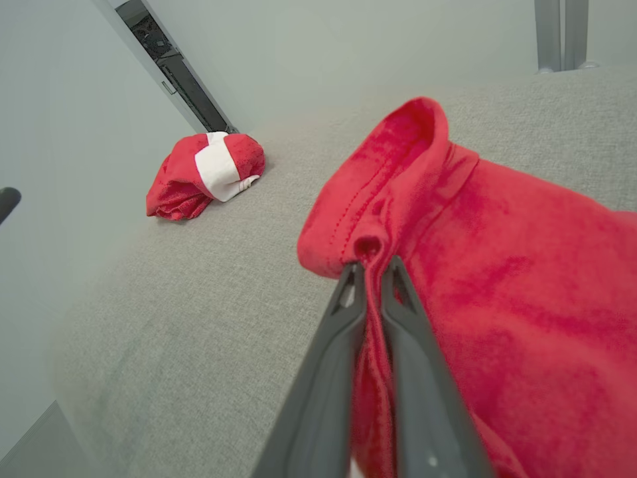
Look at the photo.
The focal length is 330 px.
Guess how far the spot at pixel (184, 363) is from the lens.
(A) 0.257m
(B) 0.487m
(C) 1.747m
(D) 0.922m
A
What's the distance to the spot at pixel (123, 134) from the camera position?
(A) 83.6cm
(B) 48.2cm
A
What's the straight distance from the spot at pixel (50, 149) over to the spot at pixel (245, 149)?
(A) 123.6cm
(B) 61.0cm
B
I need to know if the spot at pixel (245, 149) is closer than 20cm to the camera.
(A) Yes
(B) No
B
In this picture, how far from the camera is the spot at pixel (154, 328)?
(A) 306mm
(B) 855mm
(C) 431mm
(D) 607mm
A
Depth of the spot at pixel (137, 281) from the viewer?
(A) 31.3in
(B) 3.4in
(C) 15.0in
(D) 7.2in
C
